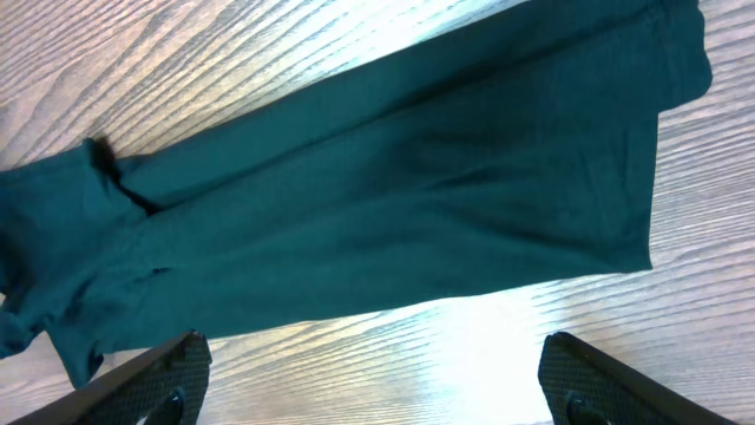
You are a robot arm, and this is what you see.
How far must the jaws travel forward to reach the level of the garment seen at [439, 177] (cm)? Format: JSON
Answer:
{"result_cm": 18.7}
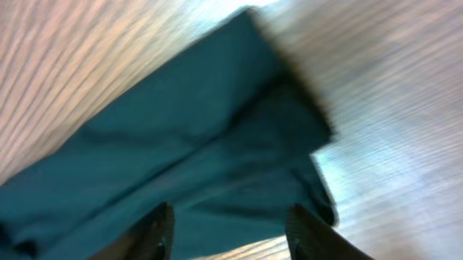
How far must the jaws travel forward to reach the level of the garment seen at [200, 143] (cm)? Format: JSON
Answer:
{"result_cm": 9.1}
